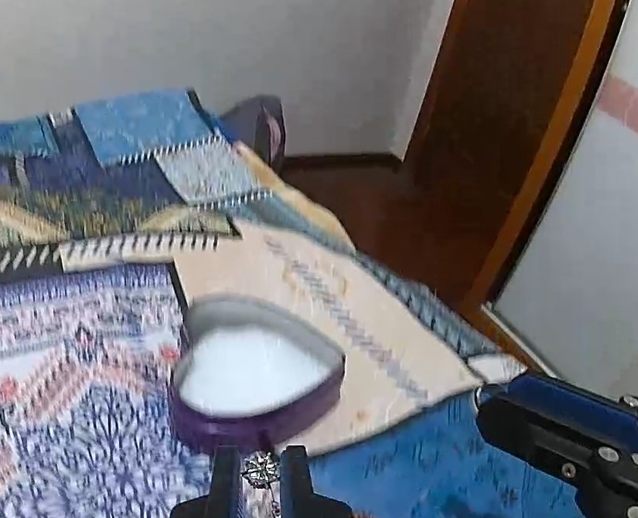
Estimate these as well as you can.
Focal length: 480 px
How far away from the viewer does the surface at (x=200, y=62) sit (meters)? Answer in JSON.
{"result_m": 1.48}
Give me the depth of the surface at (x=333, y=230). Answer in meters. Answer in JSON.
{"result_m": 0.64}
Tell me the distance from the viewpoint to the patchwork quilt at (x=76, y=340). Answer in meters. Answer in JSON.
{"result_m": 0.27}
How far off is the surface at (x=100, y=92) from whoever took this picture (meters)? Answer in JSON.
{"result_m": 1.32}
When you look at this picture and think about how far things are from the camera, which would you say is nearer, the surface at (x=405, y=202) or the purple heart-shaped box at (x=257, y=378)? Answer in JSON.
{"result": "purple heart-shaped box at (x=257, y=378)"}
